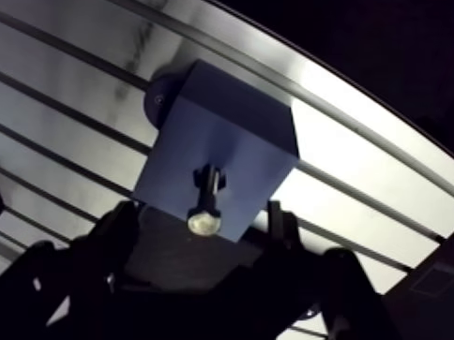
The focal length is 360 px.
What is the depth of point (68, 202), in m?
0.303
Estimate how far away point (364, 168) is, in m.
0.283
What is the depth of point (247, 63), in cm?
24.2
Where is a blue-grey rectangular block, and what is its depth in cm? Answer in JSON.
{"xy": [227, 127], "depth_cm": 18.6}
